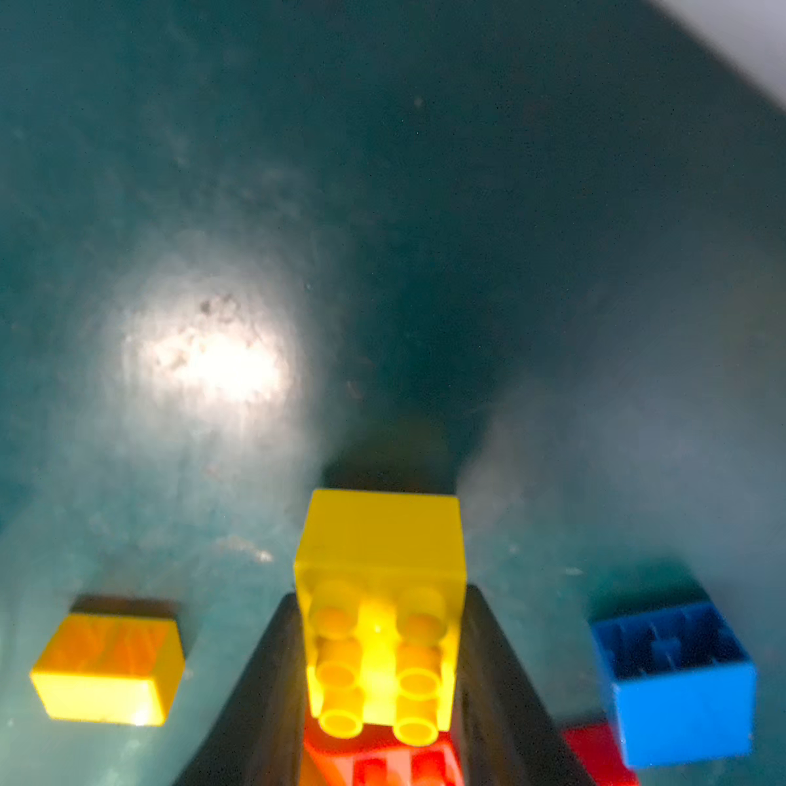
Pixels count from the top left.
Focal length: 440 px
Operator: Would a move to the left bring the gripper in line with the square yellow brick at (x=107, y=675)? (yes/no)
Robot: yes
